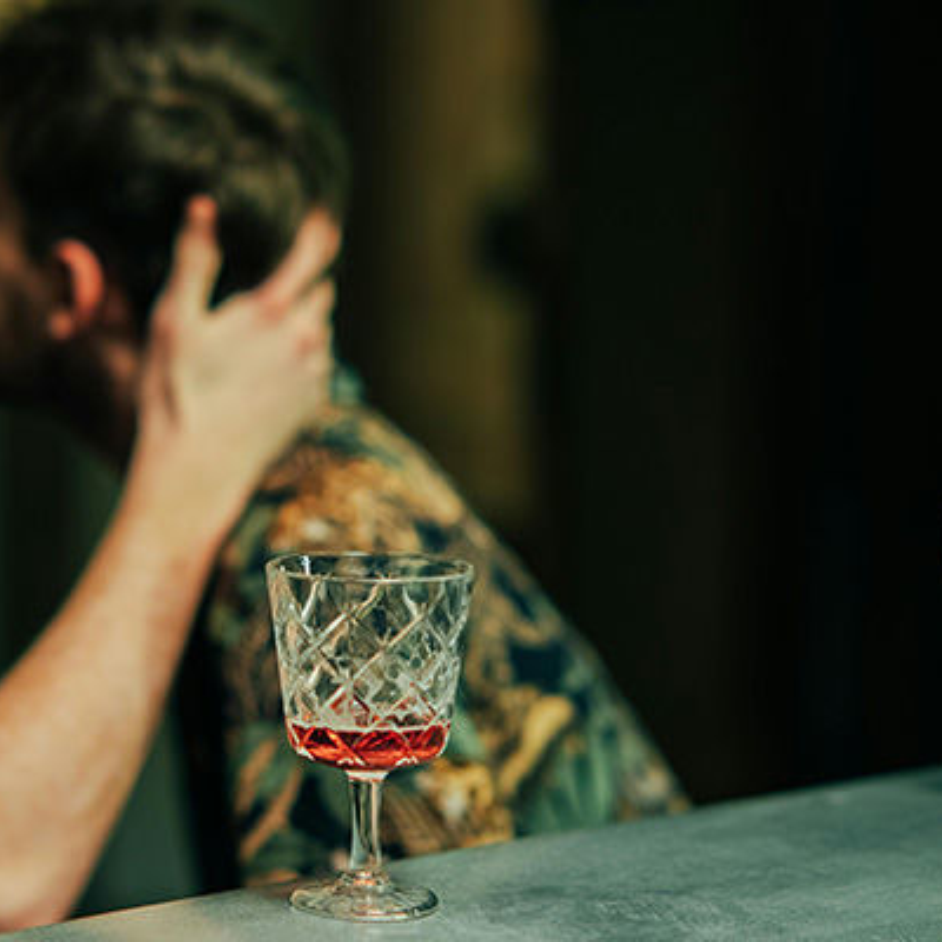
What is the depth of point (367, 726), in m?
0.664
